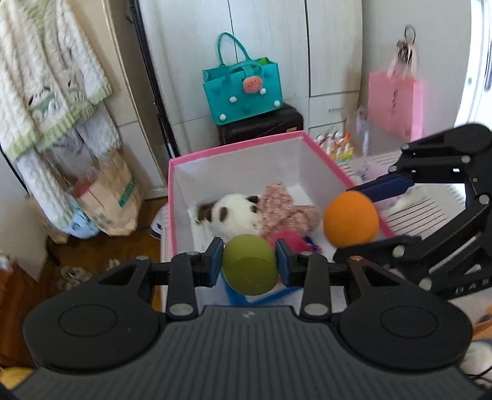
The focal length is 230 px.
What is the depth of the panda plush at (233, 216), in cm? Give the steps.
Actual size ≈ 6.9 cm
Edges: (208, 222), (260, 211)
Size in the image = √((260 - 208)² + (222 - 211)²) = 53 px
Depth = focal length · actual size / size in the image = 230 · 6.9 / 53 = 29.9 cm
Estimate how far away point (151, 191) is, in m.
1.294
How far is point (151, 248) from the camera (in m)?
1.085
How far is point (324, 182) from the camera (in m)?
0.302
